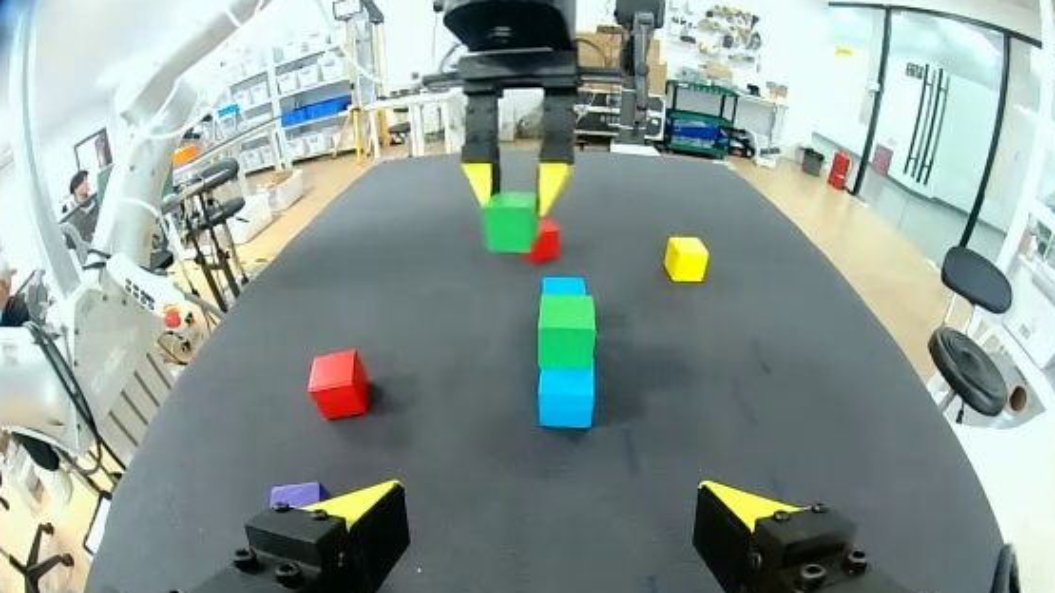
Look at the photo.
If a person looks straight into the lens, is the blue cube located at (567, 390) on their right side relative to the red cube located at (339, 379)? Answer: no
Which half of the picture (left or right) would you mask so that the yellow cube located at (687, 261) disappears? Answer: right
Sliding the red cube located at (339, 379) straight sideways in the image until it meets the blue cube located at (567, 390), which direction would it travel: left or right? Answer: right
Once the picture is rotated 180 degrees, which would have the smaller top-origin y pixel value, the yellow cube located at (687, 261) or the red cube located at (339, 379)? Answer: the red cube
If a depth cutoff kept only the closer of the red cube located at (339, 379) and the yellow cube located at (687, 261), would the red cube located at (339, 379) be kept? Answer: yes
